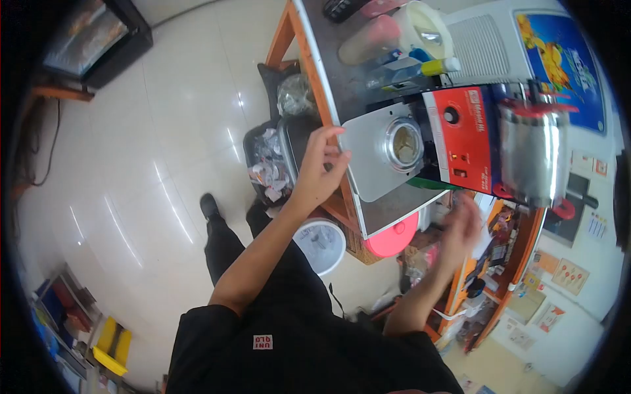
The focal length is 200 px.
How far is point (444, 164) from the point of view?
1.185ft

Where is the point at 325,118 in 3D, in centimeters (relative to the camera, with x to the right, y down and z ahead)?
(1.1, -22.3, 52.7)

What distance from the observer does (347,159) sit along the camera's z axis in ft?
1.104

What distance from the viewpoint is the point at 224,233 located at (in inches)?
41.62

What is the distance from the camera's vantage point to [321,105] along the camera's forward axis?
1.672ft

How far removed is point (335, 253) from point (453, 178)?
0.957 m

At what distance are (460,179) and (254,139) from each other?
31.22 inches

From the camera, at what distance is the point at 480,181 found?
0.957 ft

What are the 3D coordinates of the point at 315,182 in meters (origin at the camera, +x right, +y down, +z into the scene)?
(-0.009, -0.027, 0.320)

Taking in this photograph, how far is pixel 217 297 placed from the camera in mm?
284

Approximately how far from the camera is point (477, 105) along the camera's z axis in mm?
227

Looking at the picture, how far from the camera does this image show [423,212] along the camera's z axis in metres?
1.579

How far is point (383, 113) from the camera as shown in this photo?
1.217ft

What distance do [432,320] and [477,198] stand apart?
62.70 inches

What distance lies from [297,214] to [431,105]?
1.065 ft

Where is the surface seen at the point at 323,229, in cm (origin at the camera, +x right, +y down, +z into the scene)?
(1.5, 17.0, 114.0)

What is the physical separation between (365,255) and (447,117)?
815 mm
